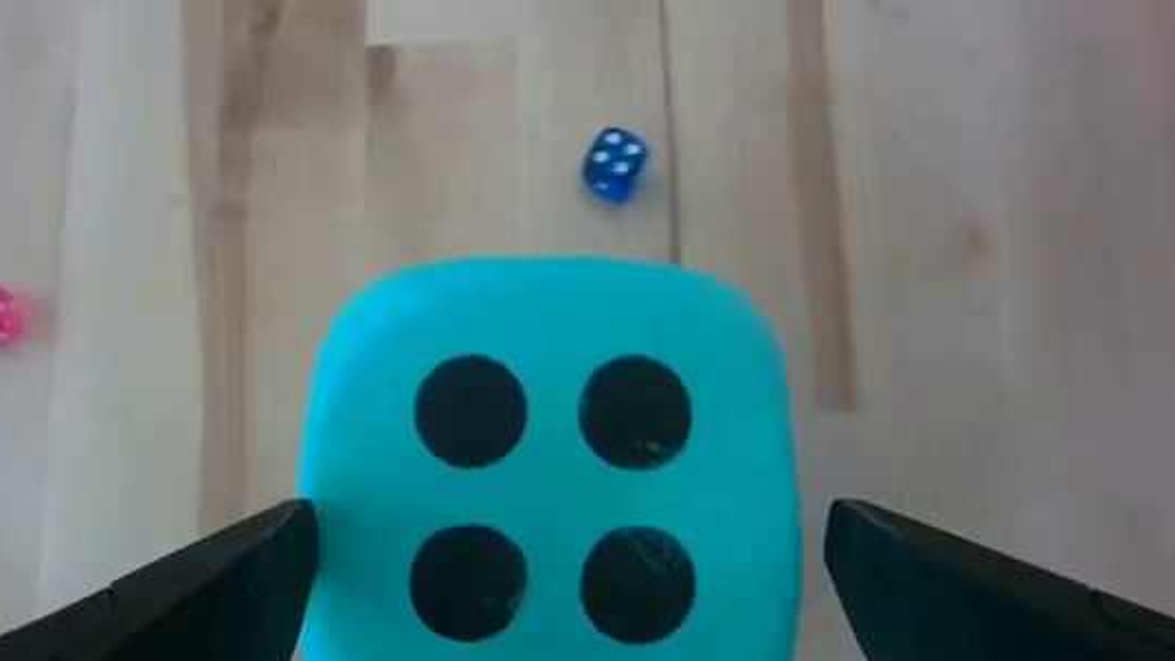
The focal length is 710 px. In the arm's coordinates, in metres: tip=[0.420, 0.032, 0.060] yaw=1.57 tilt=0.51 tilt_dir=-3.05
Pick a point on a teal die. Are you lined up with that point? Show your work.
Teal die: at (552, 490)
Where the gripper would land: (576, 525)
Error right in the image: about -0.004 m
Error up in the image: about 0.005 m
Image right, in the arm's axes = (cos(yaw), sin(yaw)) = (cos(1.57), sin(1.57)) = (0.001, 1.000)
Image up, in the arm's axes = (-sin(yaw), cos(yaw)) = (-1.000, 0.001)
Move = error right * image right + error up * image up = -0.004 * (0.001, 1.000) + 0.005 * (-1.000, 0.001) = (-0.005, -0.004) m
New position = tip + move = (0.420, 0.032) + (-0.005, -0.004) = (0.415, 0.028) m
Distance to move = sqrt((-0.005)^2 + (-0.004)^2) = 0.006 m
Lined up (within 0.02 m)? 0.006 < 0.02, so yes
